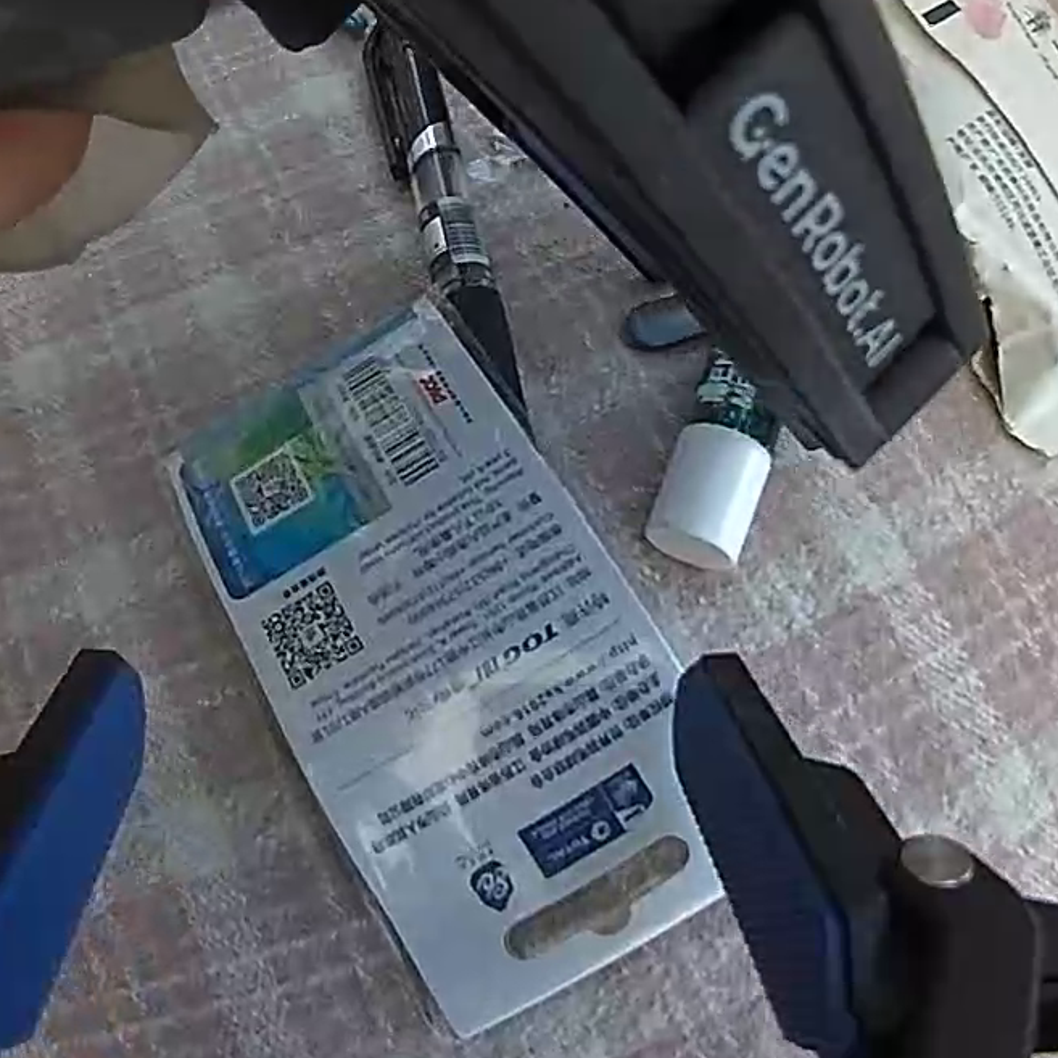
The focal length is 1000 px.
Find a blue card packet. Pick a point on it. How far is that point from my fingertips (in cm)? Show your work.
Where the fingertips would meet: at (413, 679), depth ≈ 12.9 cm
Blue card packet: at (429, 680), depth ≈ 13.9 cm
Ahead = object depth - fingertip depth = 13.9 - 12.9 = 1.0 cm
Right of the fingertips ≈ 0.2 cm
Down from the fingertips ≈ 0.3 cm
Total distance = √(ahead² + right² + down²) = √(1.0² + 0.2² + 0.3²) = 1.1 cm
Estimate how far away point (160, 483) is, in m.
0.172
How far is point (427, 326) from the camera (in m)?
0.167
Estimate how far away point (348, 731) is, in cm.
13.9
